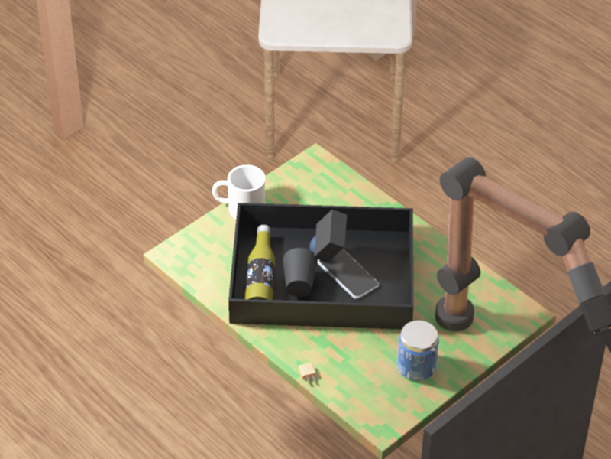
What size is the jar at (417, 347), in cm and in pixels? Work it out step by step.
True size ≈ 12.8 cm
Edges: (415, 380), (420, 320)
Size in pixels = √((420 − 415)² + (380 − 320)²) = 60 px
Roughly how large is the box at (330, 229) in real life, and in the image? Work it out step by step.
True size ≈ 11.2 cm
Edges: (328, 260), (332, 210)
Size in pixels = √((332 − 328)² + (260 − 210)²) = 50 px
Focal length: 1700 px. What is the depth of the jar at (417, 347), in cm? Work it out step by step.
Distance = focal length × true size / size in pixels = 1700 × 12.8 / 60 = 362.7 cm
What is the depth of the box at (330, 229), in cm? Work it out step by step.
Distance = focal length × true size / size in pixels = 1700 × 11.2 / 50 = 380.8 cm
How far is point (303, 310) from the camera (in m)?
3.672
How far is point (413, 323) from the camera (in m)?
3.572
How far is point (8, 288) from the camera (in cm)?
478.8
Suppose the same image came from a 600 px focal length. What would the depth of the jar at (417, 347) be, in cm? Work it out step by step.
Distance = focal length × true size / size in pixels = 600 × 12.8 / 60 = 128.0 cm
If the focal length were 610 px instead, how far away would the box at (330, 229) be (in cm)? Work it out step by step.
Distance = focal length × true size / size in pixels = 610 × 11.2 / 50 = 136.6 cm
